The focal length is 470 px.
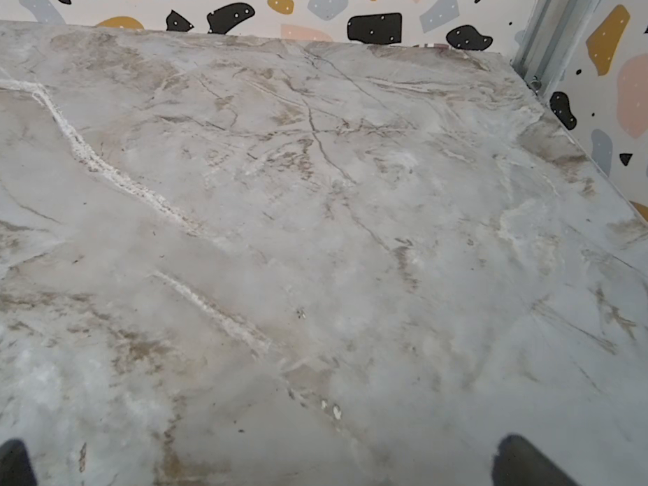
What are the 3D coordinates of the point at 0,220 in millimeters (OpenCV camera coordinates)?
(-175, -11, 234)

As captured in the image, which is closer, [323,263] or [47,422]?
[47,422]

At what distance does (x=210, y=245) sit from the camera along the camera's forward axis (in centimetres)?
24.9

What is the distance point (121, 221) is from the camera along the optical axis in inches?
9.81

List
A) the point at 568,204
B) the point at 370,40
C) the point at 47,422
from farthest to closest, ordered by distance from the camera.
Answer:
the point at 370,40, the point at 568,204, the point at 47,422

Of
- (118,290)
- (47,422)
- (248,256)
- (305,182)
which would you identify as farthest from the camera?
(305,182)

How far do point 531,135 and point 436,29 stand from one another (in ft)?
0.561

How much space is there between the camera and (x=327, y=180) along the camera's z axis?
30.2 cm

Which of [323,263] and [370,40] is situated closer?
[323,263]

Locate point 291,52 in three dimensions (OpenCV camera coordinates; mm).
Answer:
(-32, -165, 419)

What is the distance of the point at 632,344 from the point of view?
0.256 meters

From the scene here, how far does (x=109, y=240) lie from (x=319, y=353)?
0.402 feet

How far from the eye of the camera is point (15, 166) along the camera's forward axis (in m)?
0.263

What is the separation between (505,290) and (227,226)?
15.2 cm

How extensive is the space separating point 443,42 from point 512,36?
7.0cm

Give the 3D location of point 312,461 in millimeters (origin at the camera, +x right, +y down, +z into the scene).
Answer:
(-6, 77, 188)

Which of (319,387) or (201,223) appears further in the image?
(201,223)

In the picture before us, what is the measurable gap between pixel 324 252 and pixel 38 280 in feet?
0.475

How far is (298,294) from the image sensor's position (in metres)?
0.239

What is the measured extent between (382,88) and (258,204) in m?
0.179

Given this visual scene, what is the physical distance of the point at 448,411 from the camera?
213mm

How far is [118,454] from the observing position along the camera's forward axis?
0.175 metres

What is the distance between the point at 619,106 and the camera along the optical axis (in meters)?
0.433
